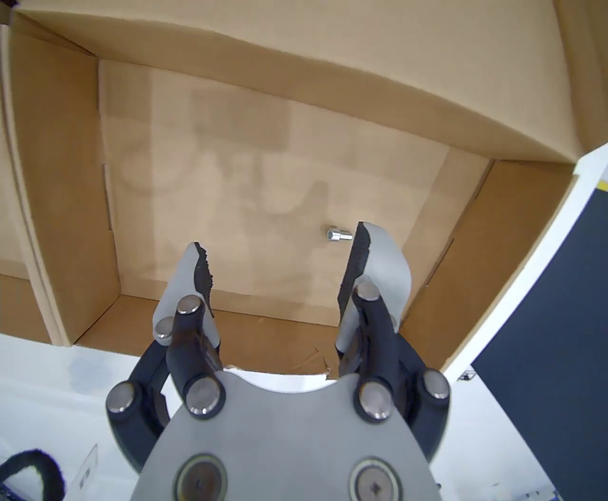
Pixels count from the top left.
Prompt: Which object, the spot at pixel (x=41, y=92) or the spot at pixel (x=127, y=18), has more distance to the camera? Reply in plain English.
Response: The spot at pixel (x=41, y=92) is deeper.

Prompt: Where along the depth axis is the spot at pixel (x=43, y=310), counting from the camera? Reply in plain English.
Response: I'd say 15.6 cm.

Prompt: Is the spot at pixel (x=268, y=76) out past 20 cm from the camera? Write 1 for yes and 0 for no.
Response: 0

